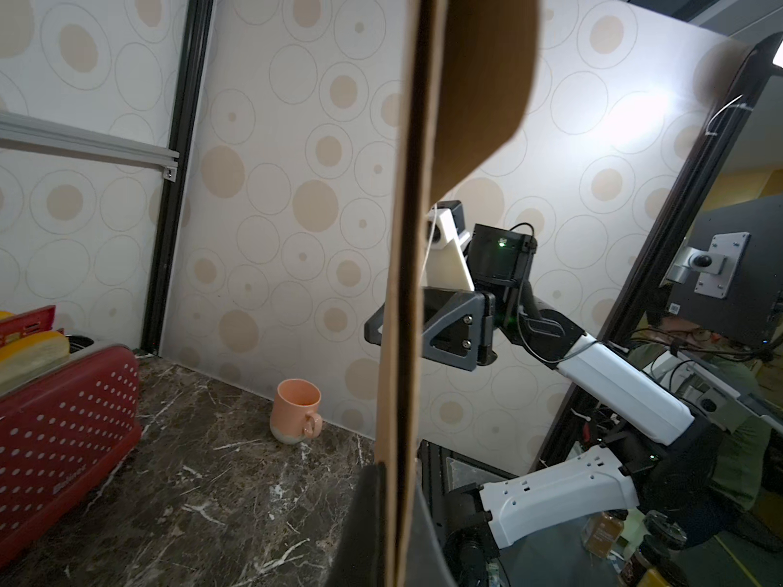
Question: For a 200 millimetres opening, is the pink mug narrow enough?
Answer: Yep.

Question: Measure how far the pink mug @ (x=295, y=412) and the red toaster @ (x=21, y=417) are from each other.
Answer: Approx. 371 millimetres.

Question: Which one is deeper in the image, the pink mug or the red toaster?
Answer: The pink mug.

